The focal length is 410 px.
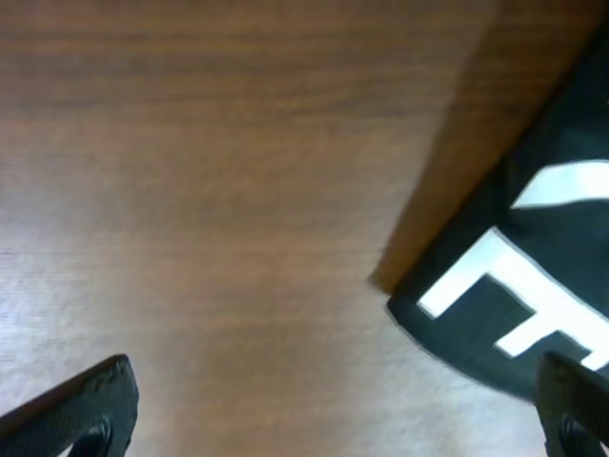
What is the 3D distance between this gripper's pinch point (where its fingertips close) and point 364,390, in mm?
149

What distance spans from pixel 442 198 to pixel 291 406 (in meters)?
0.14

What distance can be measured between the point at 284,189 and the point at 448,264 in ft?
0.25

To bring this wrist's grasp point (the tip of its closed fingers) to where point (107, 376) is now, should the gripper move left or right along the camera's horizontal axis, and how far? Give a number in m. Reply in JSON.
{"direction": "left", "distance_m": 0.047}

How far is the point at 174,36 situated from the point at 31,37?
0.152ft

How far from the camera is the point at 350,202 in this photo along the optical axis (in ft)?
0.59

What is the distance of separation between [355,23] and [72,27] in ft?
0.32

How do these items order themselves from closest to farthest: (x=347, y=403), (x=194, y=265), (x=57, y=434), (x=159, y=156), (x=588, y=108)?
(x=57, y=434) < (x=588, y=108) < (x=159, y=156) < (x=194, y=265) < (x=347, y=403)

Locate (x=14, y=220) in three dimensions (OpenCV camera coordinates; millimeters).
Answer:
(-114, -3, 171)

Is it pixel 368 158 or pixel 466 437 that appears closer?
pixel 368 158

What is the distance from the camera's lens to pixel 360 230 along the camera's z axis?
185mm

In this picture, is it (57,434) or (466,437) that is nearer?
(57,434)

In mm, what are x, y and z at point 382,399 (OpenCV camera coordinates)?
(45, 99, 234)

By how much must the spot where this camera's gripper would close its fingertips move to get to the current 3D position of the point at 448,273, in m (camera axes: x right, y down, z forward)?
(0.053, -0.015, 0.074)

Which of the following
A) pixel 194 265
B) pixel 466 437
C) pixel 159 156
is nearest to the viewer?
pixel 159 156

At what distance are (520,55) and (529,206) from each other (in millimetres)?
62

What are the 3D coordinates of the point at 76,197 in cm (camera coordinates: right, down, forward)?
(-8.9, -1.2, 16.9)

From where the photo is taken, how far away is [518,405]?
0.25 meters

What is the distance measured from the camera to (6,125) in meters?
0.16

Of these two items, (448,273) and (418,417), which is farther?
(418,417)

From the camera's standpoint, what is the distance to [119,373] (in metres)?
0.09

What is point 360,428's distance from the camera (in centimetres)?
24.3

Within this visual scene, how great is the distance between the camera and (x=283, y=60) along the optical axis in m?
0.15

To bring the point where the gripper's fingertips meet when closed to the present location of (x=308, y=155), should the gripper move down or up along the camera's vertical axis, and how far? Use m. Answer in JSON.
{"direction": "up", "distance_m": 0.064}

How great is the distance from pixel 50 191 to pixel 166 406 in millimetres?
124

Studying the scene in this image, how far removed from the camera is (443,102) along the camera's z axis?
16.3cm

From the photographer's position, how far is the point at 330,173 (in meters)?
0.17
